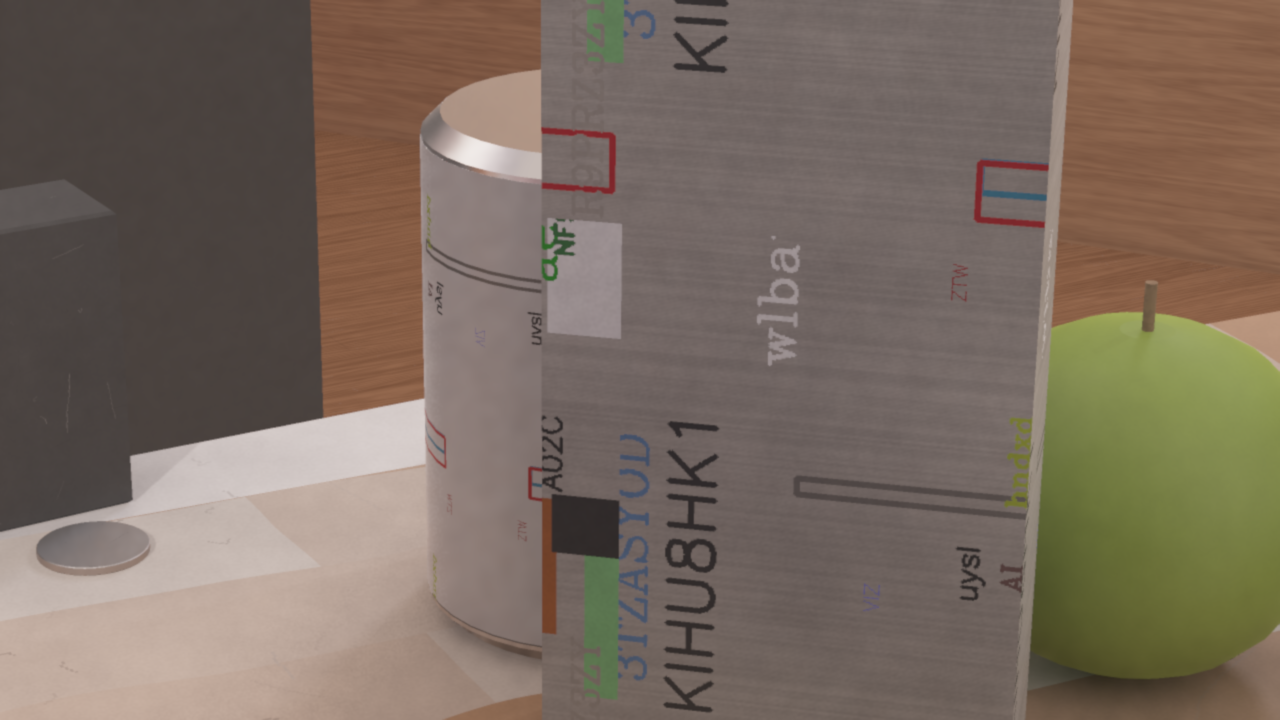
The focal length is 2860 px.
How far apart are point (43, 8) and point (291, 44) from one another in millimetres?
95

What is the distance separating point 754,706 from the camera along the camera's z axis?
1.749 feet

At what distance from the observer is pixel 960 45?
0.480 m

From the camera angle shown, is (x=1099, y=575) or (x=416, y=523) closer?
(x=1099, y=575)

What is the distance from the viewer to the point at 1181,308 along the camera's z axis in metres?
3.115

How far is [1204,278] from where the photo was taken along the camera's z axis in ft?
10.523

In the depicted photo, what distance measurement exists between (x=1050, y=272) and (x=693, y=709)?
105 mm

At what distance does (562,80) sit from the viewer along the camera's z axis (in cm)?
49.8

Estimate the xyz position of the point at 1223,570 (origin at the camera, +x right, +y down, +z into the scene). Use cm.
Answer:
(11.3, 4.1, 55.4)

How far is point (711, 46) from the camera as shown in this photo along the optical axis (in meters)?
0.490

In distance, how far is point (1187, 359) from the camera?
0.566 metres

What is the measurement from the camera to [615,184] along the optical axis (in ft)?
1.649

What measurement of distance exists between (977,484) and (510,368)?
0.108m

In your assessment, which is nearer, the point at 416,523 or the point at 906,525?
the point at 906,525

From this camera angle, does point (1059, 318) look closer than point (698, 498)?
No

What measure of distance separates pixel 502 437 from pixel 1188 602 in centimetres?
14.0

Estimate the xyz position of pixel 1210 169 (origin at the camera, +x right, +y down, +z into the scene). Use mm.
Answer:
(641, -214, 3217)

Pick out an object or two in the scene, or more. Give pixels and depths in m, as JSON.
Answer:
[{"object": "coin", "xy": [93, 548], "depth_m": 0.640}]
